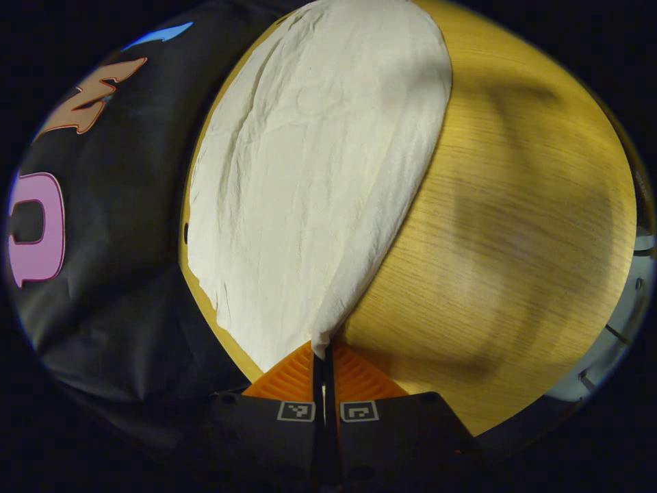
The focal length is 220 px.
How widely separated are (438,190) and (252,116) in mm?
218

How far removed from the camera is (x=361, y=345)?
0.12 metres

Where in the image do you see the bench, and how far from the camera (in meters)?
[506, 225], 0.068 meters

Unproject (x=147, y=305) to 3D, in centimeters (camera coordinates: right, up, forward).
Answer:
(-42.7, -15.5, 36.6)

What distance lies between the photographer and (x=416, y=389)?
9.5cm

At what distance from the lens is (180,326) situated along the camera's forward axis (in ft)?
1.35

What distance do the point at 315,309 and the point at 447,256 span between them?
9.4 centimetres

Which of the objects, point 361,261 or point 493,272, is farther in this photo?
point 361,261

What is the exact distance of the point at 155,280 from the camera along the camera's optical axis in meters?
0.40

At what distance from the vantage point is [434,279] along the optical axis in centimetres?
9.1

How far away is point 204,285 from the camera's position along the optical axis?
0.31 metres

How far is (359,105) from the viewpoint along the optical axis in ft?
0.37

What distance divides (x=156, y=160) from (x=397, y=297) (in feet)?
1.78

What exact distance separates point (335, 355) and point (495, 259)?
0.330 ft

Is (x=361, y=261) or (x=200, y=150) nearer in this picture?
(x=361, y=261)

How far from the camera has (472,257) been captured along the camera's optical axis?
0.08 metres

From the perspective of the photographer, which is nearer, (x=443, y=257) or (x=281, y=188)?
(x=443, y=257)

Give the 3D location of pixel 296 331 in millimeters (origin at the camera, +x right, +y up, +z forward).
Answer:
(-25, -75, 157)

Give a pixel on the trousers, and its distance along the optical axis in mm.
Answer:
(315,185), 140 mm
